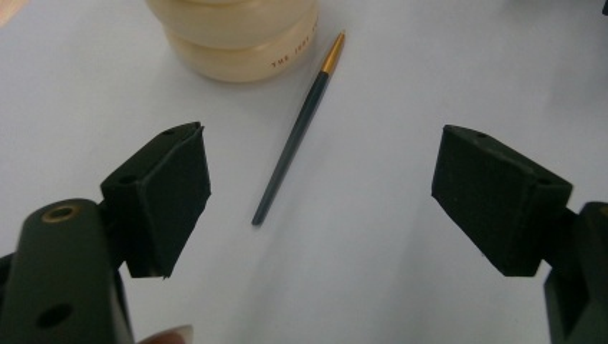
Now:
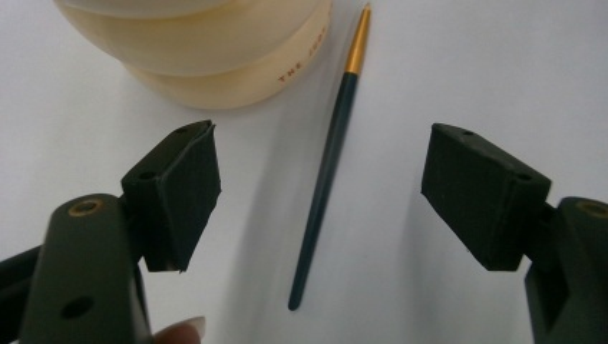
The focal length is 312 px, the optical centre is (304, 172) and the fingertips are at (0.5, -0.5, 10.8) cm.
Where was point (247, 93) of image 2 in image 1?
[248, 70]
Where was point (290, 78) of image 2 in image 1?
[280, 65]
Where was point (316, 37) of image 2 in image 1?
[301, 42]
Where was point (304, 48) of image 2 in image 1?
[292, 46]
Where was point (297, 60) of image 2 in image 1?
[285, 53]
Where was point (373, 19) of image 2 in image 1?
[346, 40]
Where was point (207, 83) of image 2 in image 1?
[222, 55]
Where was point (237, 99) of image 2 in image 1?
[241, 74]
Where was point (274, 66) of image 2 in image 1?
[269, 54]
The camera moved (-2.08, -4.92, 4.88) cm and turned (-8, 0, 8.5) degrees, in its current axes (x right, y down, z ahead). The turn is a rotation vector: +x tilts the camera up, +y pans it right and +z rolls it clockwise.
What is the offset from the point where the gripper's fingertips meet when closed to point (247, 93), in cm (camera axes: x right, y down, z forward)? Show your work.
Same point in image 1: (248, 70)
Lens distortion: small
Corrected for the turn = (248, 70) rotated by (8, 0, -8.5) degrees = (226, 30)
Disparity in y = 30 - 93 = -63 px
Pixels from centre = 30 - 172 = -142 px
Depth = (focal length * move down - pixels from centre * move ahead) / disparity = (312 * (-4.92) - (-142) * 4.88) / (-63) = (-1535.04 - (-692.96)) / (-63) = -842.08 / (-63) = 13.4 cm
Right of the camera = (x - centre x) * depth / focal length = (247 - 304) * 13.4 / 312 = -2.4 cm
Down from the camera = (y - centre y) * depth / focal length = (93 - 172) * 13.4 / 312 = -3.4 cm
From the fingertips = (right, down, depth) - fingertips = (-2.4, -3.4, 13.4) - (0.5, -0.5, 10.8) = (-2.9, -2.9, 2.6) cm
Would closing now pinch that exact spot? no
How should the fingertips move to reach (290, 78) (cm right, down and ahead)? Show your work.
Same point in image 1: (280, 65)
Lens distortion: small
Corrected for the turn = (280, 65) rotated by (8, 0, -8.5) degrees = (259, 19)
Disparity in y = 19 - 78 = -59 px
Pixels from centre = 19 - 172 = -153 px
Depth = (focal length * move down - pixels from centre * move ahead) / disparity = (312 * (-4.92) - (-153) * 4.88) / (-59) = (-1535.04 - (-746.64)) / (-59) = -788.4 / (-59) = 13.4 cm
Right of the camera = (x - centre x) * depth / focal length = (290 - 304) * 13.4 / 312 = -0.6 cm
Down from the camera = (y - centre y) * depth / focal length = (78 - 172) * 13.4 / 312 = -4.0 cm
From the fingertips = (right, down, depth) - fingertips = (-0.6, -4.0, 13.4) - (0.5, -0.5, 10.8) = (-1.1, -3.5, 2.6) cm
Would closing now pinch that exact spot? no
